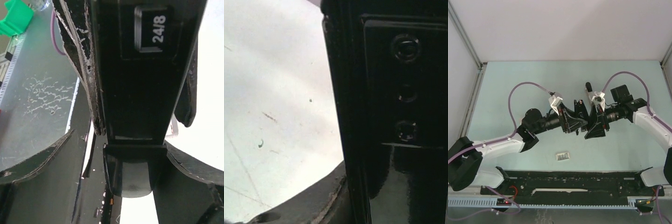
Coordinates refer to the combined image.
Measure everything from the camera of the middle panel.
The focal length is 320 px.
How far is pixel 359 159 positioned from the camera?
0.090 metres

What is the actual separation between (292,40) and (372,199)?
20.21 inches

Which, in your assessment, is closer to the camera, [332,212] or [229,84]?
[332,212]

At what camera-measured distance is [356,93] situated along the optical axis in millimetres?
78

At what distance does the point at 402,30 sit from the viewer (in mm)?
68

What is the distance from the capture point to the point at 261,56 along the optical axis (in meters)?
0.527

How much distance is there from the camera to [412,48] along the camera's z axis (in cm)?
6.9

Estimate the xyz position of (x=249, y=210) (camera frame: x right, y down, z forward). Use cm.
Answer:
(-8.6, 10.3, 36.0)

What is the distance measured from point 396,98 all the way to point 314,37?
1.812 feet

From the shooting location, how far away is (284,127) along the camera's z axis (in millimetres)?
449

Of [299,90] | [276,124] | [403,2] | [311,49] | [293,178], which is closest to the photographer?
[403,2]

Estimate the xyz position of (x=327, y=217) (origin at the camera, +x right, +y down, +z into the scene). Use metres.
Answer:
(-0.002, 0.024, 0.076)

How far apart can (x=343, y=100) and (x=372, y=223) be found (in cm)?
4.8

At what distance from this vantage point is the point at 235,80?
1.566 ft

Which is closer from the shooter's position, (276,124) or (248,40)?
(276,124)

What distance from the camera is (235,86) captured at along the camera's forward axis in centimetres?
47.0

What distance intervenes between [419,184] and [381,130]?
0.88 inches

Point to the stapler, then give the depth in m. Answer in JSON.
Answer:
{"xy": [405, 123], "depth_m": 0.080}
